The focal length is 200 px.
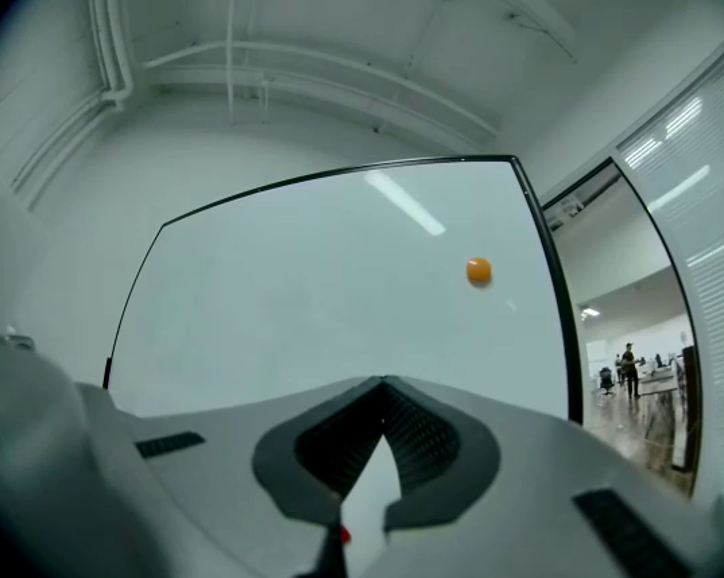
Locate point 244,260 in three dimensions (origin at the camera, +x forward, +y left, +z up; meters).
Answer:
(0.345, 0.213, 0.048)

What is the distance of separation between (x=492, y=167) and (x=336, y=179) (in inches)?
11.01

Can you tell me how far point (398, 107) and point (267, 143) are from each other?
3.801ft

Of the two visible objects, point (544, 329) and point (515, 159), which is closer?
point (544, 329)

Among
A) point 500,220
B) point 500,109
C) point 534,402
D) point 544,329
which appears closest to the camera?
point 534,402

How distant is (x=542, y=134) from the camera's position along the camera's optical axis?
94.9cm

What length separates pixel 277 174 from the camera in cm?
125.6

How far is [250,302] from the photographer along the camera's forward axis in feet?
1.010

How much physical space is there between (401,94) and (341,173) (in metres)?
1.908

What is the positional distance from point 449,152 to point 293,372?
2475 millimetres

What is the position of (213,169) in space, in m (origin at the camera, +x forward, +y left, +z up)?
(1.121, 1.046, 0.794)

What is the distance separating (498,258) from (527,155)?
177.3 cm

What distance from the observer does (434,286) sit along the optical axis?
0.763 feet

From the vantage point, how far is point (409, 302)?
0.236 m

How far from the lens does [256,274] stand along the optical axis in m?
0.324

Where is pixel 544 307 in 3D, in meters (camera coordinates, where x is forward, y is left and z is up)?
(0.182, -0.208, -0.026)

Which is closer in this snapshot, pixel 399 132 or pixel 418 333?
pixel 418 333

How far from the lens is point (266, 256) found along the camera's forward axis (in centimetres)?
33.1

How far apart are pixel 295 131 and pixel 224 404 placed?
1954mm

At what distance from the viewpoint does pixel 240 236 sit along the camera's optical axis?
1.226 ft

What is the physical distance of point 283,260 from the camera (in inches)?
12.44

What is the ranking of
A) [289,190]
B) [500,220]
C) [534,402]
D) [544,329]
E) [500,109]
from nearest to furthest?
[534,402]
[544,329]
[500,220]
[289,190]
[500,109]
